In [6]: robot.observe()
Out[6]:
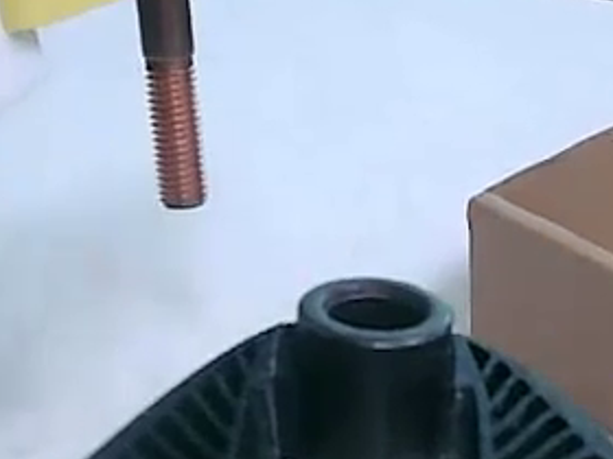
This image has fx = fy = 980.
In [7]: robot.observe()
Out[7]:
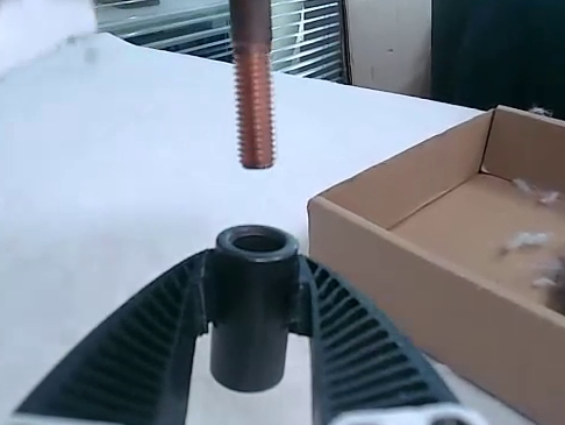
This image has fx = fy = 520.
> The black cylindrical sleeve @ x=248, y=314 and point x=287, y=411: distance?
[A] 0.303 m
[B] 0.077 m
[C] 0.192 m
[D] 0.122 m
[B] 0.077 m
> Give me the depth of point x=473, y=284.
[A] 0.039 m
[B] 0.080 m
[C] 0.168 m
[C] 0.168 m
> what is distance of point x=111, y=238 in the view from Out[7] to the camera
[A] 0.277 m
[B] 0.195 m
[A] 0.277 m
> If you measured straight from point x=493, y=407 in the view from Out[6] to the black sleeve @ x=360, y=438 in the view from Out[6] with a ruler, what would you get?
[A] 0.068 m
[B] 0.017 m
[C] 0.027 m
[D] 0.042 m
[B] 0.017 m
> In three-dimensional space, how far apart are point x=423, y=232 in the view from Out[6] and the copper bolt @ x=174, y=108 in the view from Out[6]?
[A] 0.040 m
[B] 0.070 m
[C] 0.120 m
[C] 0.120 m
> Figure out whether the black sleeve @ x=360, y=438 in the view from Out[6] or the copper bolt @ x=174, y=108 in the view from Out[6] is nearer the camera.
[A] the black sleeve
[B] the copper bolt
[A] the black sleeve
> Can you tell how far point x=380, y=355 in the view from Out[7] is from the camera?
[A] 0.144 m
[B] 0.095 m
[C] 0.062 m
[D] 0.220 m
[B] 0.095 m
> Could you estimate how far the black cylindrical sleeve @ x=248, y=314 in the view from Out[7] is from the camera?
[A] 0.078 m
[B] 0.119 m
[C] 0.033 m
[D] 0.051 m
[B] 0.119 m
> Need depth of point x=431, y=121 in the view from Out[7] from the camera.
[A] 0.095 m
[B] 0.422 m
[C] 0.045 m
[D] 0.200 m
[B] 0.422 m
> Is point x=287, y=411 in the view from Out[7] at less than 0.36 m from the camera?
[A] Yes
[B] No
[A] Yes
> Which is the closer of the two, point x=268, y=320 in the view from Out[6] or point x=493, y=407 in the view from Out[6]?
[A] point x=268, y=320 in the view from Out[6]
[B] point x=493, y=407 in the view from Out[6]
[B] point x=493, y=407 in the view from Out[6]
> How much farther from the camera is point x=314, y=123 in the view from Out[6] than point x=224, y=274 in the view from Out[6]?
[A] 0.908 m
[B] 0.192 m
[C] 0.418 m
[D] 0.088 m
[D] 0.088 m
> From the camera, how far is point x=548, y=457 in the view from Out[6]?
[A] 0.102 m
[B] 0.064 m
[A] 0.102 m
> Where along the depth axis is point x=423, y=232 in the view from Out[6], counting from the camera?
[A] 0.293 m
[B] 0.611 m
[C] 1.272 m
[A] 0.293 m
